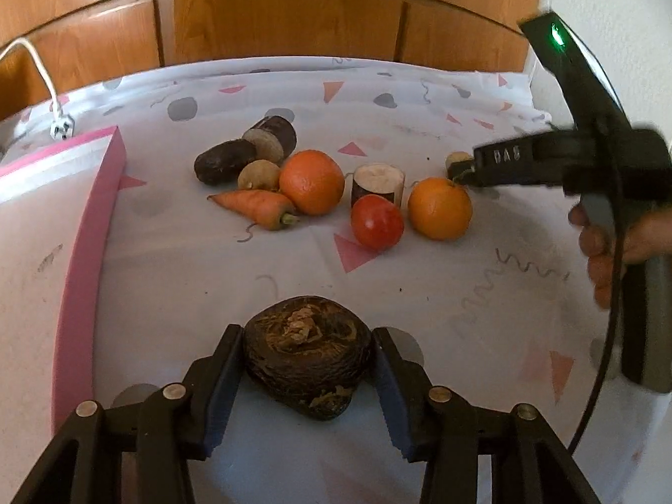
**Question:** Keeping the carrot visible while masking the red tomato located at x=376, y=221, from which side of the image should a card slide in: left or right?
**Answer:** right

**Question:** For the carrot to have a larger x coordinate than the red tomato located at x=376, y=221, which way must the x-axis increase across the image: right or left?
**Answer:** left

